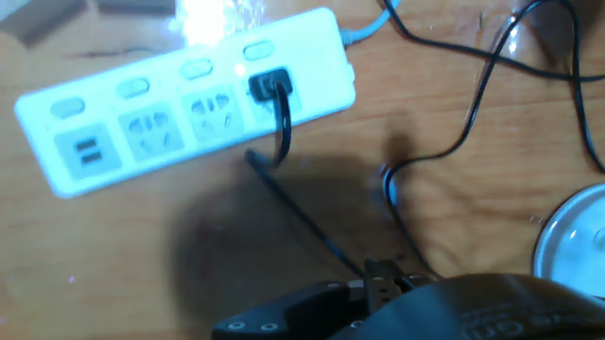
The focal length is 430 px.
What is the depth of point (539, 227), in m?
0.383
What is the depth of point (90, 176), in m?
0.281
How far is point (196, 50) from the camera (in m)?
0.276
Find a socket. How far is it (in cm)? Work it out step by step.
Pixel: (147, 124)
Edges: (126, 140), (176, 124)
Span in the image = sqrt((176 - 126)^2 + (140 - 124)^2) = 52 px
Physical span ≈ 3.3 cm
Distance = focal length * physical span / span in the image = 430 * 3.3 / 52 = 27.3 cm
